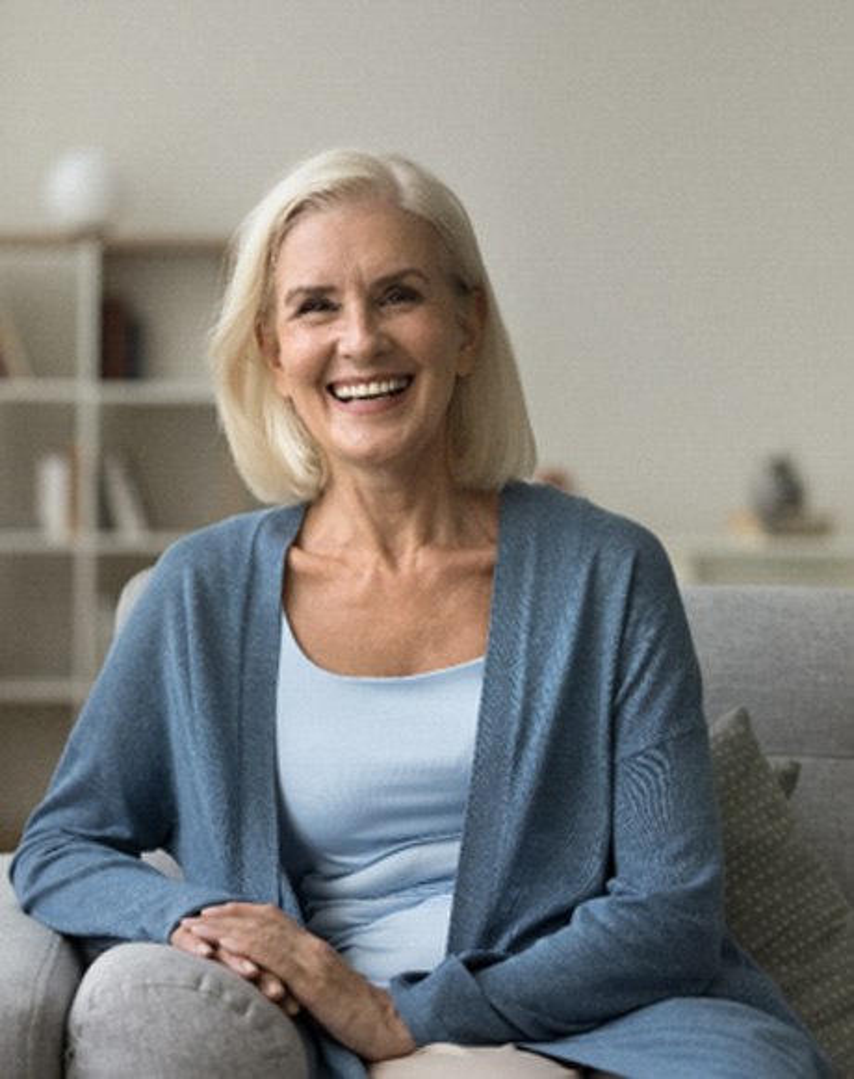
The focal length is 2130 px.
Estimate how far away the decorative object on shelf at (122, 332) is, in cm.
612.5
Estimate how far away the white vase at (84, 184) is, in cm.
597.7
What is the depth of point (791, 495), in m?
6.09
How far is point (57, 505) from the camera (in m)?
6.06
